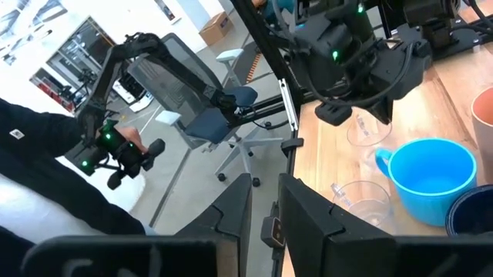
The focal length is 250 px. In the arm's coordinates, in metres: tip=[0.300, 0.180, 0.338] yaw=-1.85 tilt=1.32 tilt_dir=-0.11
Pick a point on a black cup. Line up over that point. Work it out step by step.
Black cup: at (470, 216)
Spot straight below the gripper: below the picture
Gap right in the picture ≈ 0.115 m
Gap up in the picture ≈ 0.085 m
Picture right, in the arm's axes = (cos(yaw), sin(yaw)) = (cos(-1.85), sin(-1.85)) = (-0.276, -0.961)
Picture up, in the arm's axes = (-sin(yaw), cos(yaw)) = (0.961, -0.276)
Move = gap right × picture right + gap up × picture up = 0.115 × (-0.276, -0.961) + 0.085 × (0.961, -0.276) = (0.050, -0.134) m
Target = tip + move = (0.300, 0.180) + (0.050, -0.134) = (0.350, 0.046) m
Distance to move = √(0.050² + (-0.134)²) = 0.143 m
Lined up before moving (within 0.02 m)? 0.143 ≥ 0.02, so no
